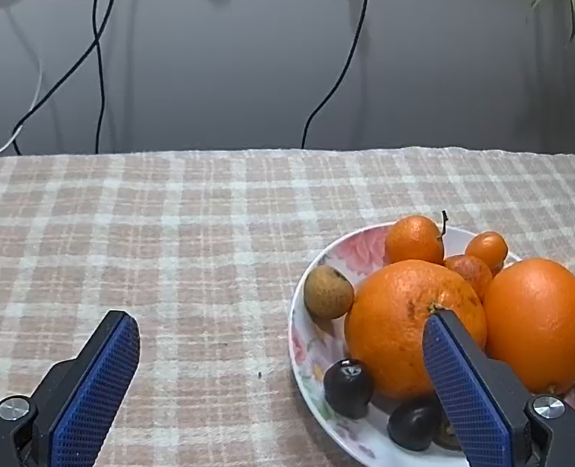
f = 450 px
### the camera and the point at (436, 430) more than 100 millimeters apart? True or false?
True.

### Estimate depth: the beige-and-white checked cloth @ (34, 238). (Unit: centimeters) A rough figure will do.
The depth is 28 centimeters.

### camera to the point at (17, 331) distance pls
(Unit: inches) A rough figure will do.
The point at (17, 331) sits about 9 inches away.

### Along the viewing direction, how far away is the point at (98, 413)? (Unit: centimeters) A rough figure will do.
8 centimeters or so.

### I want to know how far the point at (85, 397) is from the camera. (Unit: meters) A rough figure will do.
0.08 meters or so.

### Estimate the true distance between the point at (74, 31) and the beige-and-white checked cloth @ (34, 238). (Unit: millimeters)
About 258 millimeters.

